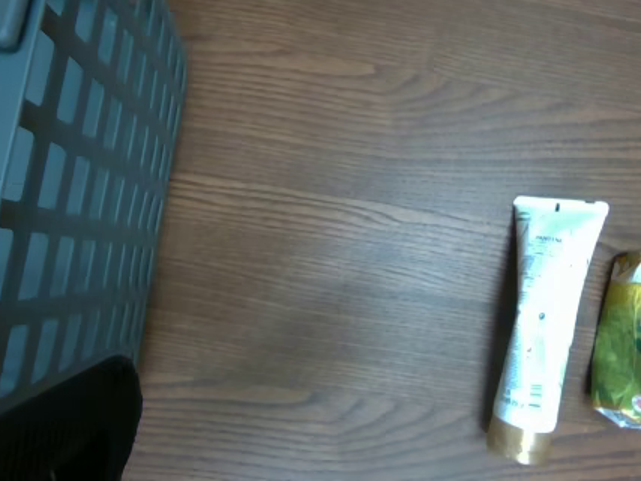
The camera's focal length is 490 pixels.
Q: side-to-side offset of the tube from fingertips
Tell me briefly.
A: 13.8 cm right to line up with the tube.
